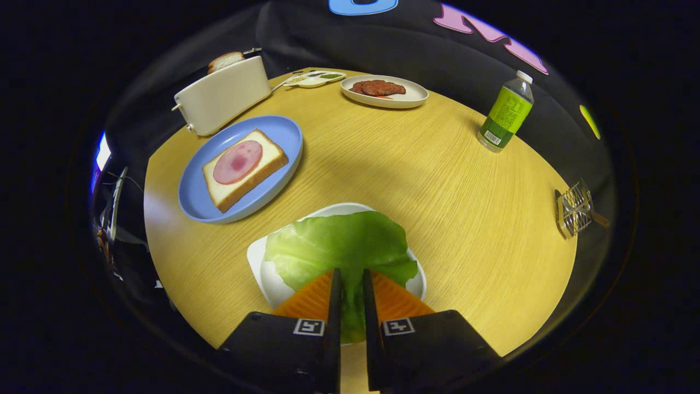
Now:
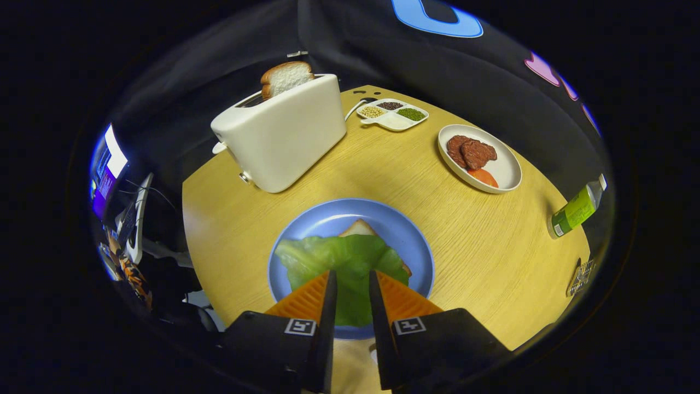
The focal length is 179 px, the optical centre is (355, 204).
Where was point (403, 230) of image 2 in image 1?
[286, 132]
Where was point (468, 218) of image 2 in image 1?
[361, 126]
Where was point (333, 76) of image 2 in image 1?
[257, 56]
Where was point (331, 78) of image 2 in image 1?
[255, 57]
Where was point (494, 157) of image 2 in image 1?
[403, 91]
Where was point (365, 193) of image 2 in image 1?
hidden
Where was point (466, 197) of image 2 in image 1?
[362, 115]
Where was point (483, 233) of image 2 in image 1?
[378, 135]
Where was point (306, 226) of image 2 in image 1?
[220, 147]
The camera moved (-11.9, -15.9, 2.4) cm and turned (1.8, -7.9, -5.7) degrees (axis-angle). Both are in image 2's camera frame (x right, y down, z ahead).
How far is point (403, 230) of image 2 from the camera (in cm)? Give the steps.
Match in image 1: (286, 132)
Lens distortion: too large to triangulate
Depth ≈ 22.3 cm
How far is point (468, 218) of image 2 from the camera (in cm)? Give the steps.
Match in image 1: (361, 126)
Lens distortion: too large to triangulate
Depth ≈ 24.2 cm
